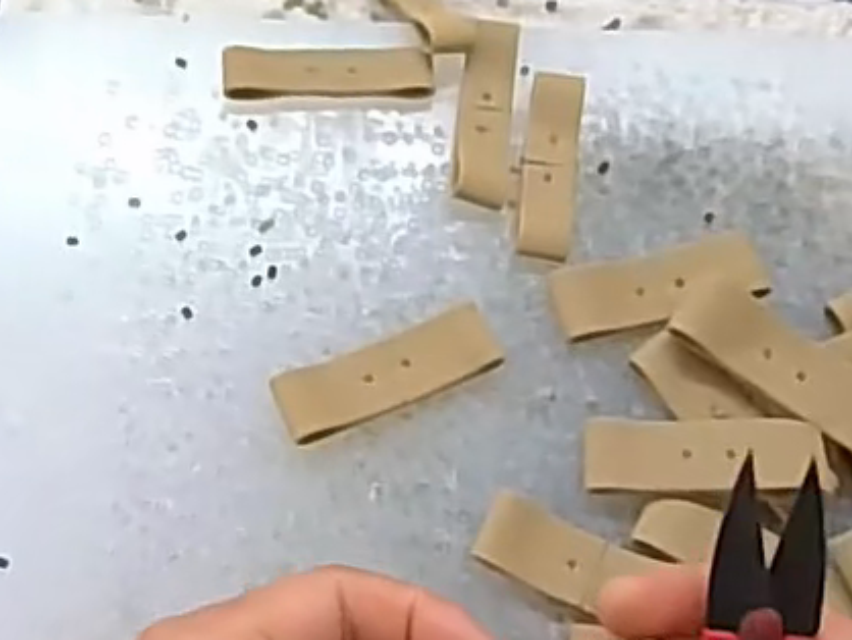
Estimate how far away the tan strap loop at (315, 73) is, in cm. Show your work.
Opposite edges: (222, 73), (433, 73)
Physical size ≈ 6.4 cm
Size in the image = 433 - 222 = 211 px
Focal length ≈ 1210 px
Distance = focal length * physical size / size in the image = 1210 * 6.4 / 211 = 36.7 cm
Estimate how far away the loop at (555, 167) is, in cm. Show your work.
Opposite edges: (557, 73), (541, 258)
Physical size ≈ 5.5 cm
Size in the image = sqrt((557 - 541)^2 + (258 - 73)^2) = 186 px
Distance = focal length * physical size / size in the image = 1210 * 5.5 / 186 = 35.8 cm
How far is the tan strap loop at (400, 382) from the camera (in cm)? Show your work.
Opposite edges: (280, 414), (490, 328)
Physical size ≈ 6.3 cm
Size in the image = sqrt((490 - 280)^2 + (414 - 328)^2) = 227 px
Distance = focal length * physical size / size in the image = 1210 * 6.3 / 227 = 33.6 cm
